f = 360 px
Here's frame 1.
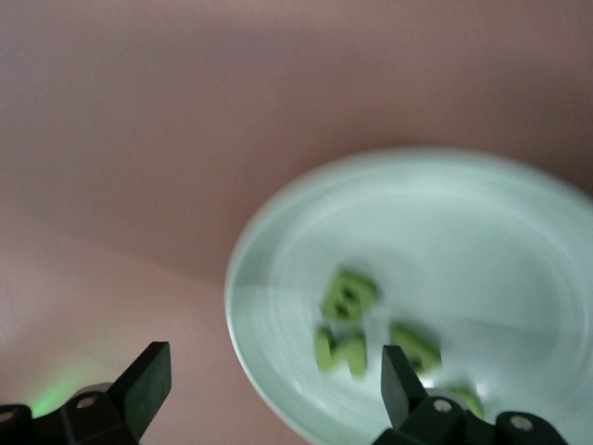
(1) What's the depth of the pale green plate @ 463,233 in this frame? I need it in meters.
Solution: 0.163
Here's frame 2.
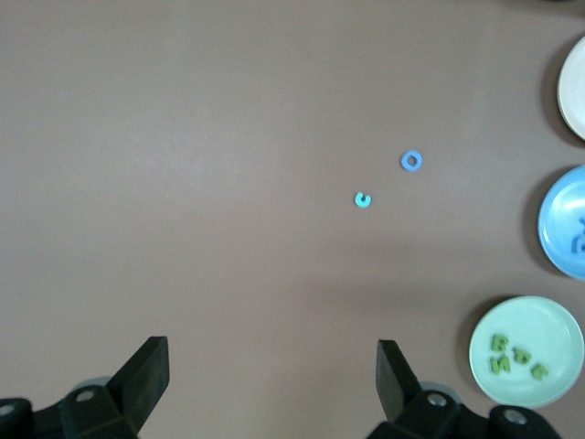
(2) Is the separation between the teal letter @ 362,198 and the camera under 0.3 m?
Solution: no
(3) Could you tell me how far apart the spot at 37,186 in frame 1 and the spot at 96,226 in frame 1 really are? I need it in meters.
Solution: 0.050
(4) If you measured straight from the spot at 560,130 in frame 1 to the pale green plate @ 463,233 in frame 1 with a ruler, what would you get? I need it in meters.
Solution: 0.055
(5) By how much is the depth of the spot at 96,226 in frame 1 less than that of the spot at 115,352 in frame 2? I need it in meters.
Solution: 0.393
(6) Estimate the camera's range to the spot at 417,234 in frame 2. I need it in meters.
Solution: 0.617
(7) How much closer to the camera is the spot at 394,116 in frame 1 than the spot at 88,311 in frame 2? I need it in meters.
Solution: 0.473
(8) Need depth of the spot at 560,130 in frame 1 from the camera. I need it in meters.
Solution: 0.141
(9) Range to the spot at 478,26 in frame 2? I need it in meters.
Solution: 0.587
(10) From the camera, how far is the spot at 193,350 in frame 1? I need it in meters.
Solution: 0.268
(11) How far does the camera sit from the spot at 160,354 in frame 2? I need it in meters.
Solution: 0.143
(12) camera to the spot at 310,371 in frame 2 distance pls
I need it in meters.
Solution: 0.639
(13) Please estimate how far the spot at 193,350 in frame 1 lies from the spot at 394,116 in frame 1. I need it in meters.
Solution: 0.217
